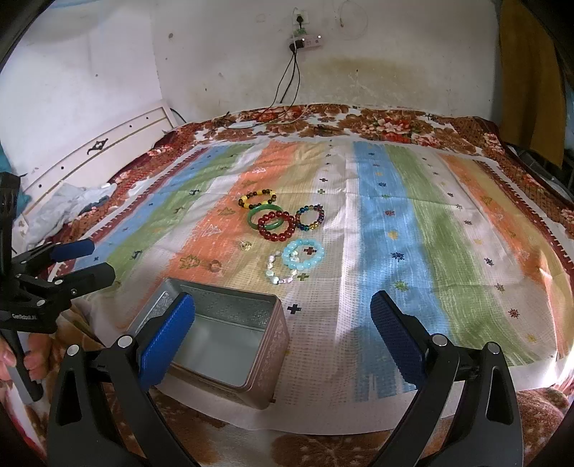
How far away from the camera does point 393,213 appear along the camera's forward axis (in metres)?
0.395

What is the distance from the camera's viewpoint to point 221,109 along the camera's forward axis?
1.155 meters

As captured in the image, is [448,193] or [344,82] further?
[344,82]

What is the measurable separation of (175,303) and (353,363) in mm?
183

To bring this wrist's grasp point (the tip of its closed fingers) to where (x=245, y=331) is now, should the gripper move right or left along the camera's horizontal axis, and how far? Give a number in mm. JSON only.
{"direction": "left", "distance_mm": 46}

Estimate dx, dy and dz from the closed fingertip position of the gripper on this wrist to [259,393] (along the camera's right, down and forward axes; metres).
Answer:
(-0.023, 0.092, 0.017)

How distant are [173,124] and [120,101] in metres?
0.447

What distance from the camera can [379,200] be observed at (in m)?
0.430

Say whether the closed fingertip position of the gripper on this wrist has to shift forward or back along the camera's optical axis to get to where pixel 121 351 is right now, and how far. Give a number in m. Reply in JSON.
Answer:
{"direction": "back", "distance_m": 0.074}

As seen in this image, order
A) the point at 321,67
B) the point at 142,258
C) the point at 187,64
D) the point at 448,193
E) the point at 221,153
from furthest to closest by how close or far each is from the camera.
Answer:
the point at 187,64 > the point at 321,67 > the point at 221,153 > the point at 448,193 > the point at 142,258

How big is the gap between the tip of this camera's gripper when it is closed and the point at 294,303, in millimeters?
145

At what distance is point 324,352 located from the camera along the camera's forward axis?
0.207m

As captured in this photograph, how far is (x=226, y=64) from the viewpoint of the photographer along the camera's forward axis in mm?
949

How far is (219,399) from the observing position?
17.3 centimetres

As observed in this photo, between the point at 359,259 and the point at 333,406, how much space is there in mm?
211

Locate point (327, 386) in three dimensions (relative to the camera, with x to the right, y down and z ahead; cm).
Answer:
(4.1, 14.8, 17.6)

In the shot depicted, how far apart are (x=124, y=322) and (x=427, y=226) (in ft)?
1.772

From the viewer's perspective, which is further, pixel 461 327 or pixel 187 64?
pixel 187 64

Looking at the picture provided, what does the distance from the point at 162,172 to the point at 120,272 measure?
0.541 m

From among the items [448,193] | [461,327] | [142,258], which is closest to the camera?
[461,327]

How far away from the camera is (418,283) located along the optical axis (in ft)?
0.871

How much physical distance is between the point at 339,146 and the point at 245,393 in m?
0.750

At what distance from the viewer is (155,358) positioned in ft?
0.212

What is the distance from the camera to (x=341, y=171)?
54.9 centimetres

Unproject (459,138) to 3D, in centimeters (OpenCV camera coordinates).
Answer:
(80.0, -44.7, 70.7)

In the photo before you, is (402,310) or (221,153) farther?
(221,153)

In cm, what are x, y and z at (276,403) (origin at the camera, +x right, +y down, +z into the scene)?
(-0.9, 16.3, 16.9)
